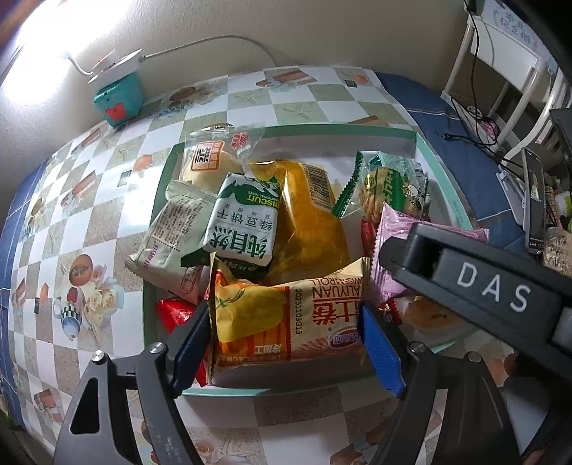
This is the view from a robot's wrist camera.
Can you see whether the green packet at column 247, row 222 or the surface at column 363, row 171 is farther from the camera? the surface at column 363, row 171
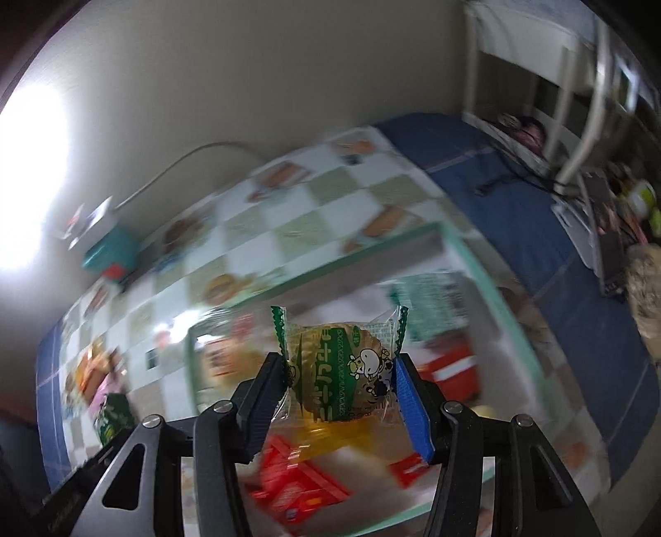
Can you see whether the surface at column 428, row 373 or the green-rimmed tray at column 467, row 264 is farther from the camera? the green-rimmed tray at column 467, row 264
